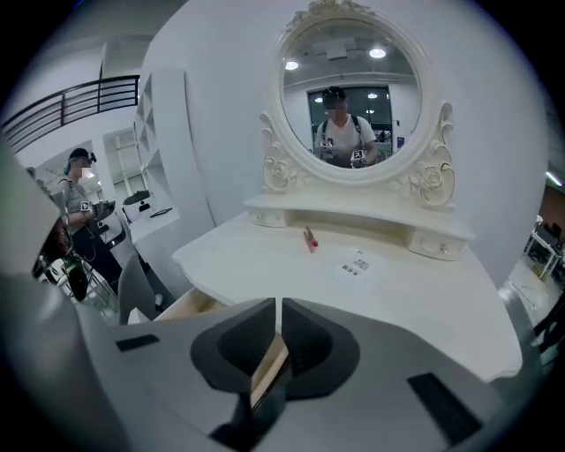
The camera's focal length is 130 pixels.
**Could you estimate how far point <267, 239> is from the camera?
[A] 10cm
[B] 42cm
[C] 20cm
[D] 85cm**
B

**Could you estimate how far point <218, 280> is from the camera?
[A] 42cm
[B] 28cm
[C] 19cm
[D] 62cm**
B

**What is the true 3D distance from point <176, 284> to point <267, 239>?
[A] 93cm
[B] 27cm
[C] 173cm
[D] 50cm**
A

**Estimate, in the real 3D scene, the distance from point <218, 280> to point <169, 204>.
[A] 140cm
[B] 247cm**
A

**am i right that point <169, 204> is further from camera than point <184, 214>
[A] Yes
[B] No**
A

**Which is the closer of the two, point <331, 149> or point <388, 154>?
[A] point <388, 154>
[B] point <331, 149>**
A

